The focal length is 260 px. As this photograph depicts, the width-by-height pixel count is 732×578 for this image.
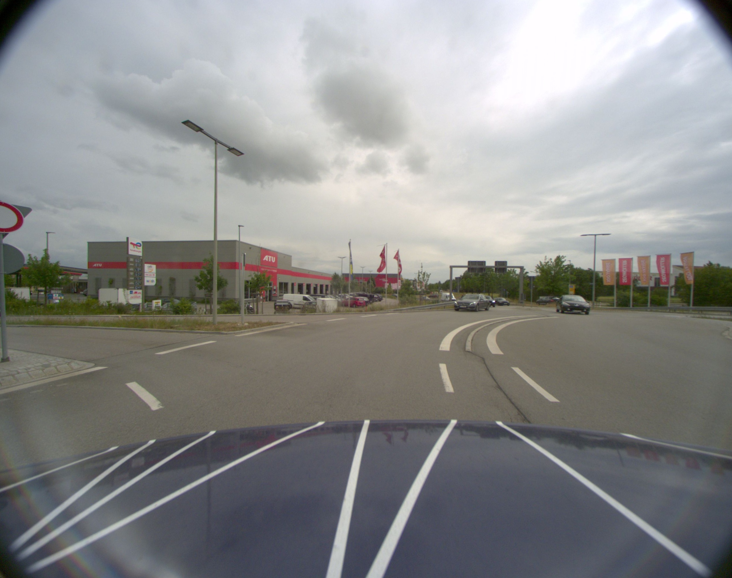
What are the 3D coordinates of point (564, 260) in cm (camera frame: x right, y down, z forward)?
(4198, -656, 5461)

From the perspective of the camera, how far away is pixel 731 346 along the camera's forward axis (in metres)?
7.86

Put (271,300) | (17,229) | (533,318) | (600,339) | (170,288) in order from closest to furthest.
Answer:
(17,229) → (600,339) → (533,318) → (170,288) → (271,300)

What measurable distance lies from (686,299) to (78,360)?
270ft

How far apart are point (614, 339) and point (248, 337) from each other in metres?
12.9

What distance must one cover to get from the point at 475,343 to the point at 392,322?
592cm

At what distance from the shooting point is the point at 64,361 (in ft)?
20.6

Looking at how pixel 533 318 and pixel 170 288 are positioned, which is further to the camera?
pixel 170 288

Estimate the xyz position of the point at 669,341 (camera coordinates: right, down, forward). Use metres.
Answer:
(10.25, 1.68, 8.73)

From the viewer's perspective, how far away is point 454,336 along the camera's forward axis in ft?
30.8

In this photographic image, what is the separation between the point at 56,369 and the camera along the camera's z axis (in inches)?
197

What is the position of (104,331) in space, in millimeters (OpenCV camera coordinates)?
(-11440, 1714, 11190)

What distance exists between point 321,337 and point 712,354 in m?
11.1

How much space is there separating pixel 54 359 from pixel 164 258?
3867 centimetres

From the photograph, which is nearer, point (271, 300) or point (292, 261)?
point (271, 300)

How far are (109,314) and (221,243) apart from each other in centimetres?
1801

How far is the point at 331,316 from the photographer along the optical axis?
17.1 meters

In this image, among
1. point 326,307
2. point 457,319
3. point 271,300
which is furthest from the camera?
point 271,300

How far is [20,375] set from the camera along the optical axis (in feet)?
15.0

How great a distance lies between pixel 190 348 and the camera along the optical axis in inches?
292

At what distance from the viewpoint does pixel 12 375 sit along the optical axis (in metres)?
4.57

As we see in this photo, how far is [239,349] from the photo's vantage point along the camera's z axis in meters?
7.25

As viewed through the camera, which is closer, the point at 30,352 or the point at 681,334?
the point at 30,352
